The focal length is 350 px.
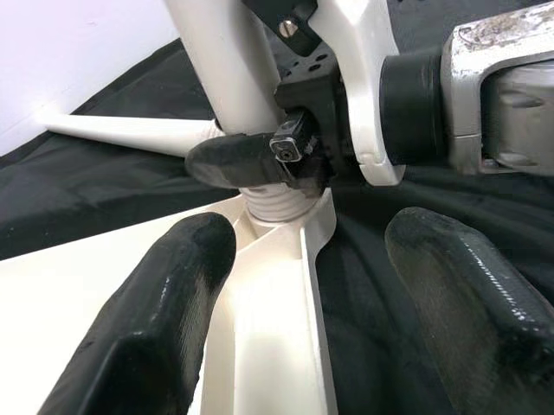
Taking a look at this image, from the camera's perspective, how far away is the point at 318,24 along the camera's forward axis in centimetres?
10.4

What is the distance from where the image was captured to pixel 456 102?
10.6 centimetres

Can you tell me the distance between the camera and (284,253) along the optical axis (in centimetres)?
18.2

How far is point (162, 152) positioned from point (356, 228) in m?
0.188

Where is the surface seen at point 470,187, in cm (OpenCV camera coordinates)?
(10.8, -1.0, 19.5)

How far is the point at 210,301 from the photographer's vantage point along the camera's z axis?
0.079 m

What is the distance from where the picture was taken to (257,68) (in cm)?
14.5

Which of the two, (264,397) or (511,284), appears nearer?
(511,284)

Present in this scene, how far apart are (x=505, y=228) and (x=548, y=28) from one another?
0.353 feet

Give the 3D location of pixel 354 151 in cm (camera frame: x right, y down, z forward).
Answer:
(2.7, -1.9, 12.7)

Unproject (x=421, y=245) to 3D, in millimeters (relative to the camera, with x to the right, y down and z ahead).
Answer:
(33, 10, 81)

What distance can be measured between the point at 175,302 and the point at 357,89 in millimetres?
86

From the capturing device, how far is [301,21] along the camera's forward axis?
0.344ft

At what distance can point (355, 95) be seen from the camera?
0.113 metres

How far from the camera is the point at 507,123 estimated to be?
0.103 m

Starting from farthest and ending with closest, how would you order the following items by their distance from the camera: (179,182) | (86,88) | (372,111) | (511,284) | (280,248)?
(86,88), (179,182), (280,248), (372,111), (511,284)

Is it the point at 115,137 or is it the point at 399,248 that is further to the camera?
the point at 115,137

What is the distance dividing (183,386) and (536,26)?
124 millimetres

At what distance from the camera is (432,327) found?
0.252 ft

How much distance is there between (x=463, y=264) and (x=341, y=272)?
11.6 centimetres

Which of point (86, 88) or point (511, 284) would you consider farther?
point (86, 88)

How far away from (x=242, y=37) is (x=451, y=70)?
79 millimetres

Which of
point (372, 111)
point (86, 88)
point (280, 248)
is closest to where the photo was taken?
point (372, 111)
